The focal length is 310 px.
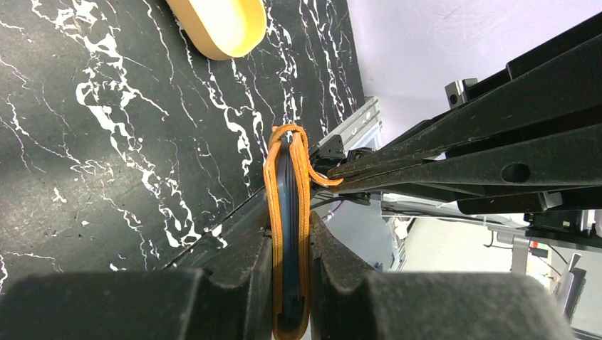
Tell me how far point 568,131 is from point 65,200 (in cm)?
35.9

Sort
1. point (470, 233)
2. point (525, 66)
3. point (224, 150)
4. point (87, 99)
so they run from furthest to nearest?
point (470, 233)
point (224, 150)
point (87, 99)
point (525, 66)

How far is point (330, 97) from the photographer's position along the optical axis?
60.8 cm

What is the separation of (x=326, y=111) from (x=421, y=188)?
1.471 feet

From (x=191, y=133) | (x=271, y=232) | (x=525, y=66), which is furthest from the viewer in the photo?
(x=191, y=133)

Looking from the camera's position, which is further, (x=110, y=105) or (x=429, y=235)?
(x=429, y=235)

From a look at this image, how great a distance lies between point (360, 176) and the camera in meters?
0.153

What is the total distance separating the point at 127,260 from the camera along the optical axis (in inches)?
12.81

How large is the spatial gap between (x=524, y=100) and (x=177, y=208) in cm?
35.0

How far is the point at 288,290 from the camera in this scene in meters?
0.100

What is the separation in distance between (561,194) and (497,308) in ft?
0.503

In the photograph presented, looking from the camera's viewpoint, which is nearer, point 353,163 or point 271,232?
point 271,232

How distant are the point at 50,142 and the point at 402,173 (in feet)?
0.975

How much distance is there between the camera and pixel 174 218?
0.366 m

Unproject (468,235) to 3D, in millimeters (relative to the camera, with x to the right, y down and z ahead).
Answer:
(1611, 635, 2961)

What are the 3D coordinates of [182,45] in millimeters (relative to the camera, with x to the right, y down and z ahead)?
(-139, -147, 358)

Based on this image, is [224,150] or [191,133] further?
[224,150]

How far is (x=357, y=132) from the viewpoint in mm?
701

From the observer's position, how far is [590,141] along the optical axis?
0.106 metres

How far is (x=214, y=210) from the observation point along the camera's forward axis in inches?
16.18

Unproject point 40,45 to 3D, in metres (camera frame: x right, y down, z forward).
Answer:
(-0.222, -0.107, 0.256)

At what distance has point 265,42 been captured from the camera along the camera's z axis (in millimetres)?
461
